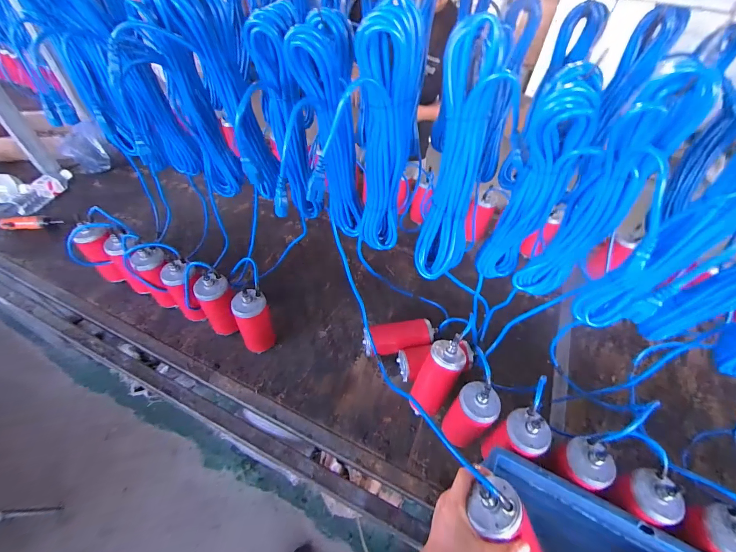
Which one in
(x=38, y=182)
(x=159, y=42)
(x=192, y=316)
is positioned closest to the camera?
(x=159, y=42)

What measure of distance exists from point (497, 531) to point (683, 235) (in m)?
0.430

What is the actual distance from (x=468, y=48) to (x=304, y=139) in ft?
0.996

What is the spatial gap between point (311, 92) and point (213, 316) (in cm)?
60.7

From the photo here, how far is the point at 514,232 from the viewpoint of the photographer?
0.507m

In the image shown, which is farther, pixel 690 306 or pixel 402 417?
pixel 402 417

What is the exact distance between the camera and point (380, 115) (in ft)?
1.415

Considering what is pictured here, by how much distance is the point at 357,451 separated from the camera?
2.265ft

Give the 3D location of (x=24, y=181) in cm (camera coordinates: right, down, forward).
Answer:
(-112.2, -31.0, 106.9)

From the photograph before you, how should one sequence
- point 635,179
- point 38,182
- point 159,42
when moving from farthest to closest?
point 38,182 > point 159,42 > point 635,179

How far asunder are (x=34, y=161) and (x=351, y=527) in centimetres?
171.0

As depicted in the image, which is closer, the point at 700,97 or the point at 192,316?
the point at 700,97

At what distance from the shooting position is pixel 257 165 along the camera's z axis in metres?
0.642

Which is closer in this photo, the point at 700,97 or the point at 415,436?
the point at 700,97

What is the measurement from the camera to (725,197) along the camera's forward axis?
34.9 centimetres

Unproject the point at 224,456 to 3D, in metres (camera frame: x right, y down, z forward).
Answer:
(-0.593, 0.749, 1.354)

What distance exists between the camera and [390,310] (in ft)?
3.083

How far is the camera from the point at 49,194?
114.5 centimetres

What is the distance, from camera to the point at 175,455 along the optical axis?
4.536ft

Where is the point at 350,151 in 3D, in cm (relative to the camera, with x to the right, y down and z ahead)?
(-2.8, -20.1, 52.9)

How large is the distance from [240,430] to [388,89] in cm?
68.5

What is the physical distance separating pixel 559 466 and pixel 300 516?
3.605 feet

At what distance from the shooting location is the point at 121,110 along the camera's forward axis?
26.63 inches
